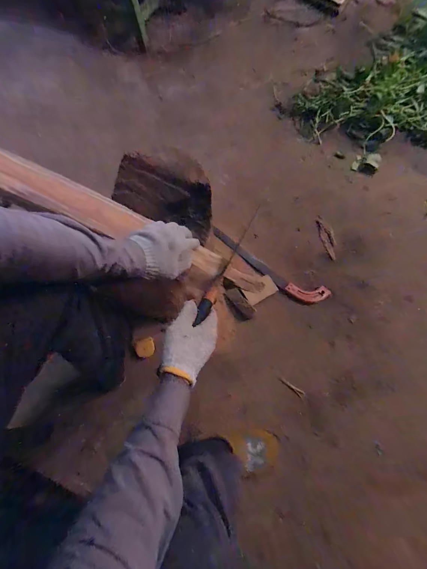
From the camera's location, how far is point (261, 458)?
0.69m

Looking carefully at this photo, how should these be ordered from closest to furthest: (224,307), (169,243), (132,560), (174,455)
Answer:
(132,560), (174,455), (169,243), (224,307)

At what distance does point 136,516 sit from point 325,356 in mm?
717

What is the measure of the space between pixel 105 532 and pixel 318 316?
804mm

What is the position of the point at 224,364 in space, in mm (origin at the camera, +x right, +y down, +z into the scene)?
(35, 261, 886)

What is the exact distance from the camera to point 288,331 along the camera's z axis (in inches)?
35.48

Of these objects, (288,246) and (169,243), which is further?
(288,246)

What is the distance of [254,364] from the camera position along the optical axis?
0.87 meters

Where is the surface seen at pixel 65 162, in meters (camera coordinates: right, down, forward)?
(-0.375, -0.310, 0.686)

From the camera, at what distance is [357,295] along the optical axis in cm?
94.9

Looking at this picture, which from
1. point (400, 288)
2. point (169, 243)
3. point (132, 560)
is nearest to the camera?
point (132, 560)

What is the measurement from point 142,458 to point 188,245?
376mm

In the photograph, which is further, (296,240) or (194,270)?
(296,240)

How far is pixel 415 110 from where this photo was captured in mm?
1171

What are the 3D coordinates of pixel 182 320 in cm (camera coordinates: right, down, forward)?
(-5.2, 6.0, 44.8)

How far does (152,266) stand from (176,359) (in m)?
0.19

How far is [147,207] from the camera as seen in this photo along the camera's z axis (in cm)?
67.4

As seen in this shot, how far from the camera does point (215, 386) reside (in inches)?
33.77

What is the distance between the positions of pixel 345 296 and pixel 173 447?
2.666 feet

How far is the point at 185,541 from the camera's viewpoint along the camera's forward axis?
471 millimetres

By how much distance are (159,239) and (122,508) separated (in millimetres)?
397

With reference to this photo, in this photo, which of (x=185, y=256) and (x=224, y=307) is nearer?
(x=185, y=256)

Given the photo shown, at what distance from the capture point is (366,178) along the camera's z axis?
44.07 inches
